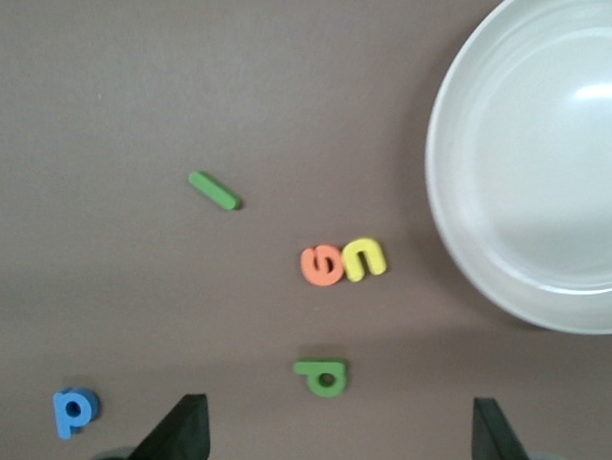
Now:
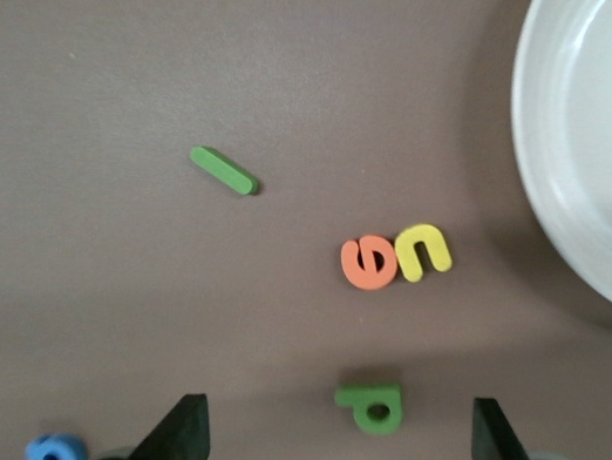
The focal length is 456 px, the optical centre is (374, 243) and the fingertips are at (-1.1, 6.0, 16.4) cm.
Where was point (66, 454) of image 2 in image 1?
[84, 404]
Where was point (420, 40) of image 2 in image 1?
[367, 99]
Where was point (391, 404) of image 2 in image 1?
[337, 374]
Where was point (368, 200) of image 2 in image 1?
[324, 217]
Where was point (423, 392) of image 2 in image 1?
[362, 366]
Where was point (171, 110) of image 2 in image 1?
[175, 142]
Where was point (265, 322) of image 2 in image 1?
[242, 307]
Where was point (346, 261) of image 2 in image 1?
[305, 263]
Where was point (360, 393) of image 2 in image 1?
[313, 365]
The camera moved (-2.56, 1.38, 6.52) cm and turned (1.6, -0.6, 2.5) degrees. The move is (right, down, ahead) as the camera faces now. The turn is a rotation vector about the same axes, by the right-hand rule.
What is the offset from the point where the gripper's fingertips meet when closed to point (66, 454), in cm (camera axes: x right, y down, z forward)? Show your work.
Match in image 1: (84, 404)
Lens distortion: small
With the camera's turn undone = (84, 404) rotated by (-1.6, 0.6, -2.5) degrees = (95, 430)
Shift in x = 95 - 66 = 29 px
Pixels from centre = 95 - 374 = -279 px
Depth = (focal length * move right - pixels from centre * move ahead) / shift = (456 * (-2.56) - (-279) * 6.52) / 29 = (-1167.36 - (-1819.08)) / 29 = 651.72 / 29 = 22.5 cm
Right of the camera ≈ -15.5 cm
Down from the camera ≈ 10.5 cm
From the fingertips = (right, down, depth) - fingertips = (-15.5, 10.5, 22.5) - (-1.1, 6.0, 16.4) = (-14.4, 4.5, 6.1) cm
Is that point where the fingertips would close? no
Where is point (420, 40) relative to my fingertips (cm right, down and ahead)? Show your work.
Match in image 1: (367, 99)
Lens distortion: small
With the camera's turn undone = (367, 99) rotated by (-1.6, 0.6, -2.5) degrees = (366, 113)
Shift in y = 113 - 40 = 73 px
Pixels from centre = 113 - 243 = -130 px
Depth = (focal length * move down - pixels from centre * move ahead) / shift = (456 * 1.38 - (-130) * 6.52) / 73 = (629.28 - (-847.6)) / 73 = 1476.88 / 73 = 20.2 cm
Right of the camera = (x - centre x) * depth / focal length = (420 - 374) * 20.2 / 456 = 2.0 cm
Down from the camera = (y - centre y) * depth / focal length = (40 - 243) * 20.2 / 456 = -9.0 cm
From the fingertips = (right, down, depth) - fingertips = (2.0, -9.0, 20.2) - (-1.1, 6.0, 16.4) = (3.1, -15.0, 3.8) cm
Is that point where the fingertips would close? no
